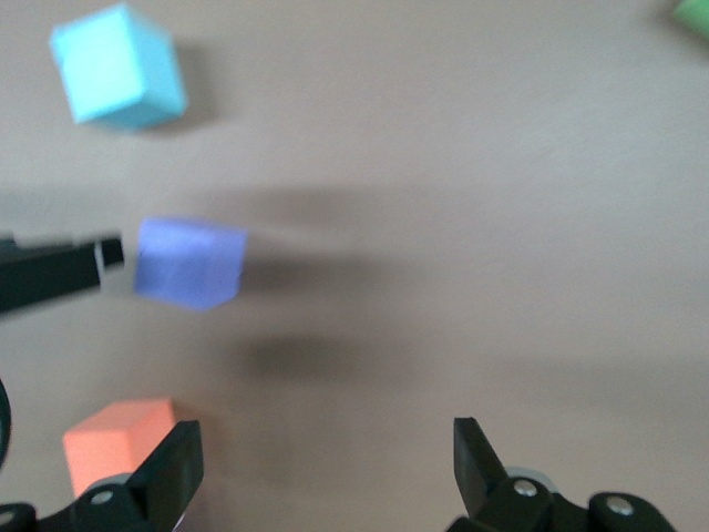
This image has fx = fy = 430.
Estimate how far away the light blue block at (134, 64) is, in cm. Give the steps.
Actual size ≈ 8.9 cm
Opposite edges: (64, 88), (174, 52)
Apparent size = sqrt((174 - 64)^2 + (88 - 52)^2) = 116 px
Distance = focal length * actual size / apparent size = 430 * 8.9 / 116 = 33.0 cm
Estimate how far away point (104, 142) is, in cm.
37.5
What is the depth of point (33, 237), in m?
0.40
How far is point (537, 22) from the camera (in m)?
0.31
